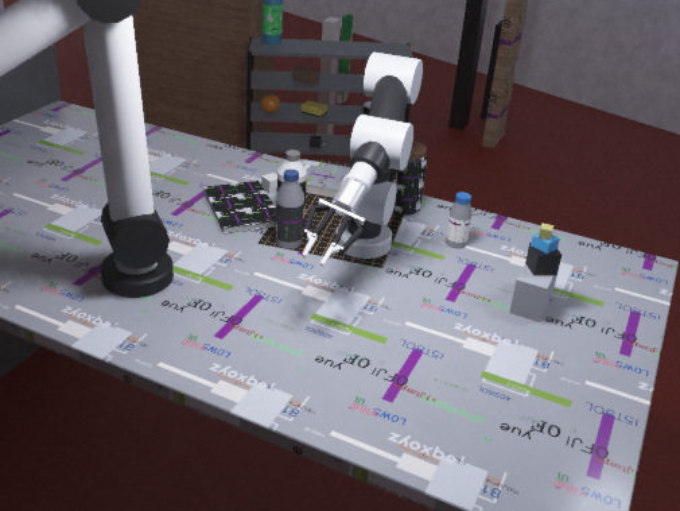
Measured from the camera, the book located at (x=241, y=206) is 1.73 meters away.
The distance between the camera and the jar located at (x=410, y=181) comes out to 1.72 meters.
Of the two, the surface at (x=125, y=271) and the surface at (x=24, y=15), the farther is the surface at (x=125, y=271).
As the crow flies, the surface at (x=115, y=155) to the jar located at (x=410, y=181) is 0.67 meters.
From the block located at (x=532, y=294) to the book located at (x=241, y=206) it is 0.64 meters.
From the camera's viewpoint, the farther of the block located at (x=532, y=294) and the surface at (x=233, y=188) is the surface at (x=233, y=188).
